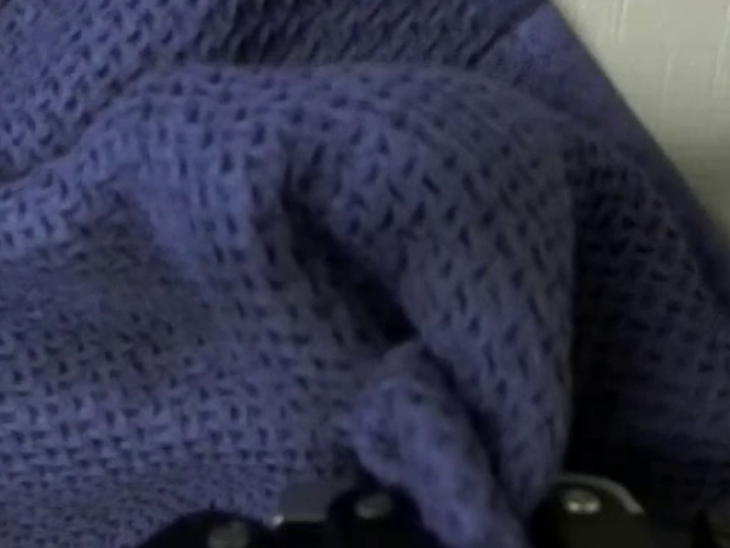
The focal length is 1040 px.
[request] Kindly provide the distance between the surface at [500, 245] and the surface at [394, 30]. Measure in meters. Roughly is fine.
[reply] 0.06
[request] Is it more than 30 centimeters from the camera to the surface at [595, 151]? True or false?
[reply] false
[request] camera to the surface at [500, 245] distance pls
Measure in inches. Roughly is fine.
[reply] 5
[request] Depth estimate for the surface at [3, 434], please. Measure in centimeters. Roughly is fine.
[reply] 18
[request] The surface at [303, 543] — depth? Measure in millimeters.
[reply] 125
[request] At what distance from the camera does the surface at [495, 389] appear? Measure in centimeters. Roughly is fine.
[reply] 14
